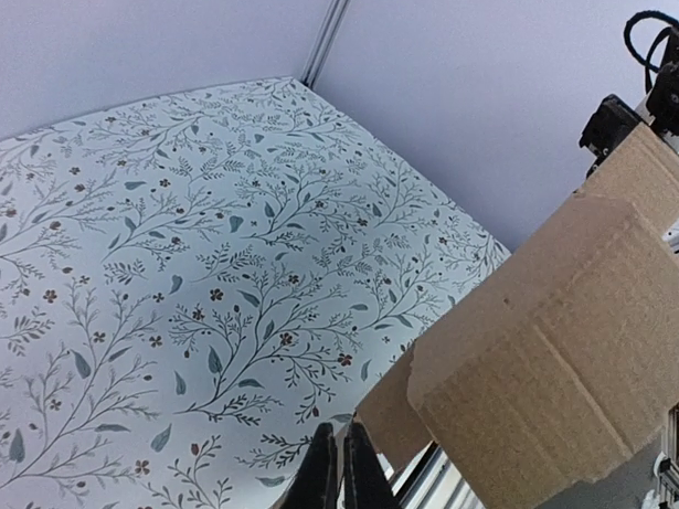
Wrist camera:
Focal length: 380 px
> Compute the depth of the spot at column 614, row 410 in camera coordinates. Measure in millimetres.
91 millimetres
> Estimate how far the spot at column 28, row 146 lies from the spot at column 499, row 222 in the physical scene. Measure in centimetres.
91.5 centimetres
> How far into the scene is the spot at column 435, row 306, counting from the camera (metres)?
0.551 metres
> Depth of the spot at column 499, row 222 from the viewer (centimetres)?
78.0 centimetres
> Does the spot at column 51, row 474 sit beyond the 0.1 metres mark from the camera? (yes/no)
yes
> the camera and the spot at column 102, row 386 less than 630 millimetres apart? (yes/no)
yes
